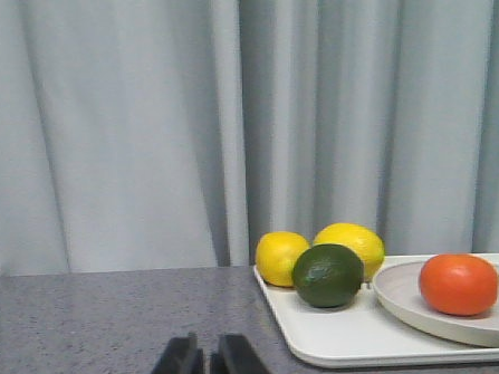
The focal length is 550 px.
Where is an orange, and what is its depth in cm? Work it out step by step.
Pixel: (458, 281)
Edges: (458, 253), (458, 315)
Apparent size = 315 - 253 = 62 px
Actual size: about 5.9 cm
Distance = focal length * actual size / apparent size = 550 * 5.9 / 62 = 52.3 cm
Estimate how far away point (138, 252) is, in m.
0.707
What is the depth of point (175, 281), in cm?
66.6
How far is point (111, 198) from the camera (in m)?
0.688
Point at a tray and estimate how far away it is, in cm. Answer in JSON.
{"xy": [358, 335], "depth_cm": 50.5}
